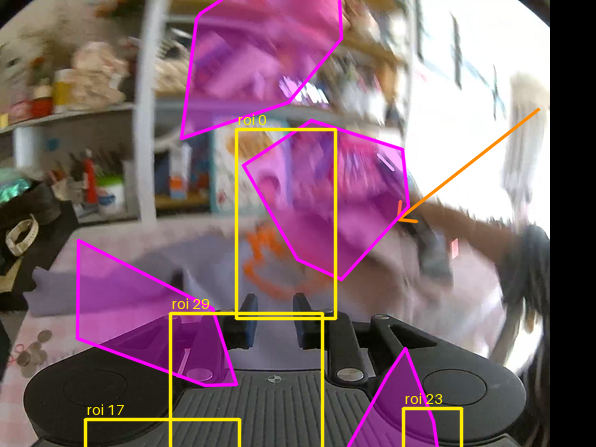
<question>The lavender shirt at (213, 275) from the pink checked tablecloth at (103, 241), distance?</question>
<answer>around 30 centimeters</answer>
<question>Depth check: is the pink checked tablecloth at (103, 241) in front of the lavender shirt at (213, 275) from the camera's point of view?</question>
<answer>nope</answer>
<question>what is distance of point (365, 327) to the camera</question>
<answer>around 9 centimeters</answer>
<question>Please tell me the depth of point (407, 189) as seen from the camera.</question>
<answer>around 41 centimeters</answer>
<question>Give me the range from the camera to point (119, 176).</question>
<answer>around 62 centimeters</answer>
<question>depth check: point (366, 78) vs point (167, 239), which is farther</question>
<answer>point (366, 78)</answer>
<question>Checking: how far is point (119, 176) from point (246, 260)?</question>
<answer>around 49 centimeters</answer>
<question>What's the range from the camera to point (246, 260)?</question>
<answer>around 43 centimeters</answer>
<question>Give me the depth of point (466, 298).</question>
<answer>around 37 centimeters</answer>
